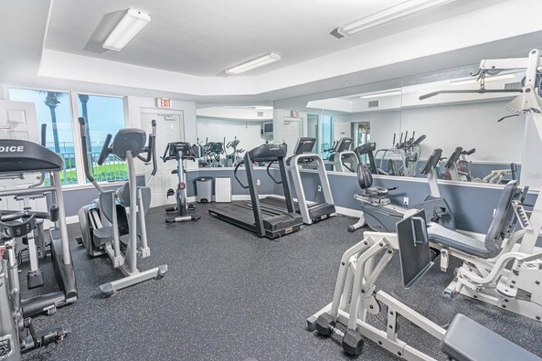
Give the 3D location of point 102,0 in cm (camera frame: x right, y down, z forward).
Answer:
(-164, -176, 250)

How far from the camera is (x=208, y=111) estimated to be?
314 inches

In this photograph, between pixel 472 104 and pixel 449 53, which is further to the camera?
pixel 472 104

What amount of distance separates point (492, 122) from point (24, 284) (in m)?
6.42

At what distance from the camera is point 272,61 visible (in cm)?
434

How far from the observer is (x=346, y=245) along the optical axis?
3663 mm

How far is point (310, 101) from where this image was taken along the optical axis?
595cm

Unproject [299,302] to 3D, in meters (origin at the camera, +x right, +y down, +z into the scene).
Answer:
(0.25, 1.09, 2.36)

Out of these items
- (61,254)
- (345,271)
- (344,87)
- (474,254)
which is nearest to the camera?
(345,271)

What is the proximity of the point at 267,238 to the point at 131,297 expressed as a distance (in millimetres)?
1966

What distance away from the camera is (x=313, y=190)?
5.63 m

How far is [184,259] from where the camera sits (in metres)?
3.30

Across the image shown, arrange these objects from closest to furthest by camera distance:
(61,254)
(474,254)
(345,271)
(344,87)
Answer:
(345,271) → (474,254) → (61,254) → (344,87)

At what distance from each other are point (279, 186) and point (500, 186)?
409 cm

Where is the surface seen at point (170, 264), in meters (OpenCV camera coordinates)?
(-1.21, 1.01, 3.16)

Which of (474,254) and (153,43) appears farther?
(153,43)

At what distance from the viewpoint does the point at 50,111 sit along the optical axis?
4638 millimetres

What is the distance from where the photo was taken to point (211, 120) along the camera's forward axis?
8.47 meters

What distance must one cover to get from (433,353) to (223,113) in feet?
25.4

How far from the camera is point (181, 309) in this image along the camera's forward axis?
2.31 meters

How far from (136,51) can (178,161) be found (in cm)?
190

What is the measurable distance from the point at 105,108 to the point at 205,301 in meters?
4.75

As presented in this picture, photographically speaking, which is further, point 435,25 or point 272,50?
point 272,50
